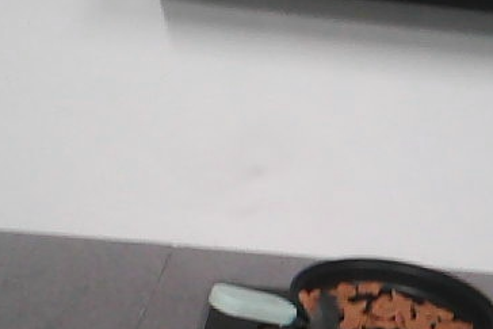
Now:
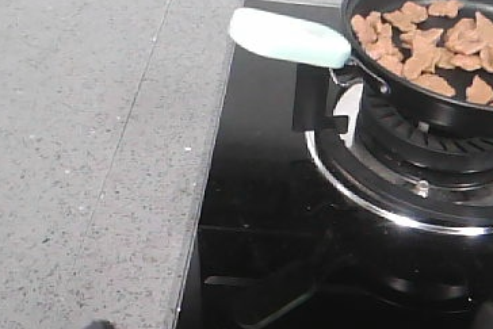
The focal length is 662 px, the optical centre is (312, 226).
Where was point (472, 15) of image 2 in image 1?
[389, 292]
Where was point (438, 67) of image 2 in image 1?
[364, 327]
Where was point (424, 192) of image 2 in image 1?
out of view
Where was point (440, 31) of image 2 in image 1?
[365, 303]
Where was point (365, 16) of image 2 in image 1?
[308, 292]
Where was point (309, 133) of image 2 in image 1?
out of view
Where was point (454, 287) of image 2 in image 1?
out of view
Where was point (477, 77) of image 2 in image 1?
out of view
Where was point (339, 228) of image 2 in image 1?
out of view
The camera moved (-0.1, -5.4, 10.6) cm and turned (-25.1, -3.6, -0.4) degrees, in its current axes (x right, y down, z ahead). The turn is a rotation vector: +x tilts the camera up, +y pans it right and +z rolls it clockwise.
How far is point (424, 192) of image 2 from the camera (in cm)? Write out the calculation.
Same point in image 1: out of view, so can't triangulate
Depth ≈ 39.4 cm
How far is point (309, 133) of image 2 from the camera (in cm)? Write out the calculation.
Same point in image 1: out of view, so can't triangulate
Depth ≈ 42.8 cm
